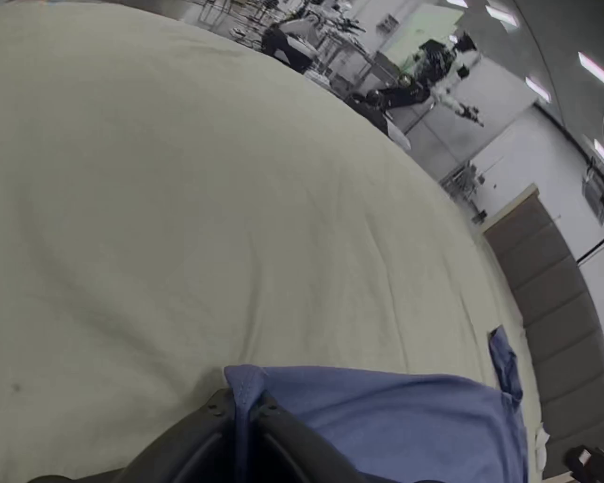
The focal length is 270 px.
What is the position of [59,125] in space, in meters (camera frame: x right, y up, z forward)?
(-0.133, 0.075, 0.101)

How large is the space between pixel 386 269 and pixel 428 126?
3.359m

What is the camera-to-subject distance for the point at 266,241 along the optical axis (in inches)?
5.85

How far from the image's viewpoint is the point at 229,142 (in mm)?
187

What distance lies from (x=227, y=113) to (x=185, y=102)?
0.129 ft

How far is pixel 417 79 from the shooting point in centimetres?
203.6

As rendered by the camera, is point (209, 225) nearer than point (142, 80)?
Yes

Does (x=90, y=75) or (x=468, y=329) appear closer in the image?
(x=90, y=75)

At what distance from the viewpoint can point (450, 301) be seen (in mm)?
300

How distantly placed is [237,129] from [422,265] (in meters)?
0.235

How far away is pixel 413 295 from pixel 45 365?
0.260m

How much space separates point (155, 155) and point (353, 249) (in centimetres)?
15.1

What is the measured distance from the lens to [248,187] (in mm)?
167

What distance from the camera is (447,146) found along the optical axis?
8.477 ft

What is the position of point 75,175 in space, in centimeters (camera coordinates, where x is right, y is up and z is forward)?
(-10.4, 3.6, 9.3)

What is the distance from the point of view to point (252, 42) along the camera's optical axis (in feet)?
9.644

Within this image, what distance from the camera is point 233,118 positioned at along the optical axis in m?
0.216

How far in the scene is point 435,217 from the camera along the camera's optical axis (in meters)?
0.500

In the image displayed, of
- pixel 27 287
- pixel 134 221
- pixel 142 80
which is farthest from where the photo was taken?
pixel 142 80

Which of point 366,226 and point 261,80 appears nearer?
point 366,226

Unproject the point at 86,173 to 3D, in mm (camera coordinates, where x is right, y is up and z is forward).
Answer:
(-100, 38, 98)

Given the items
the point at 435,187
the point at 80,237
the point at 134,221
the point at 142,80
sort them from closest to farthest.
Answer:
the point at 80,237 < the point at 134,221 < the point at 142,80 < the point at 435,187

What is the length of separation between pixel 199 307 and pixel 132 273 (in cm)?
3.0
